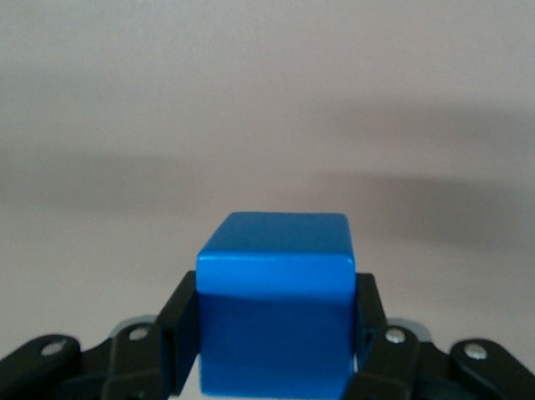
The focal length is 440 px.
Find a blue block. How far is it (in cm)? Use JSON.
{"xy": [275, 274], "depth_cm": 13.2}
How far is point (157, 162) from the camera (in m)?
0.37
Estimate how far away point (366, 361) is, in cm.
10.2
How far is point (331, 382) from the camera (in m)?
0.14
